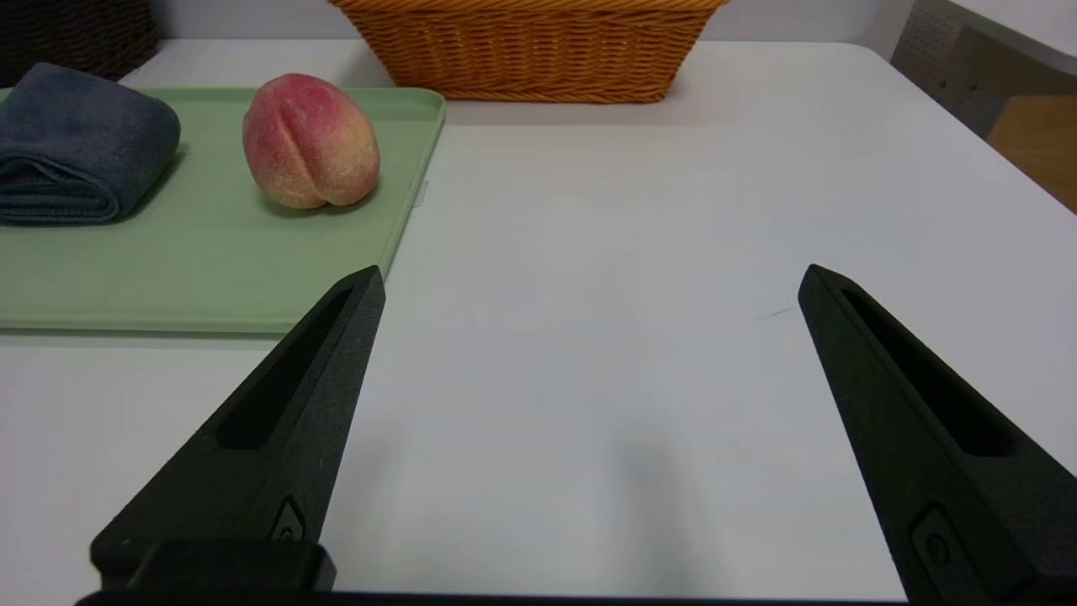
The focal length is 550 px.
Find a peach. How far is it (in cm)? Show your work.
Position in the image: (309, 142)
Endpoints: (303, 74), (318, 207)
Size in the image = √((318 - 303)² + (207 - 74)²) = 134 px
Real size ≈ 7.2 cm
Distance = focal length × real size / size in the image = 550 × 7.2 / 134 = 29.6 cm
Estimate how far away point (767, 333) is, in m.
0.259
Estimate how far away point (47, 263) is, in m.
0.294
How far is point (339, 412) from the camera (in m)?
0.096
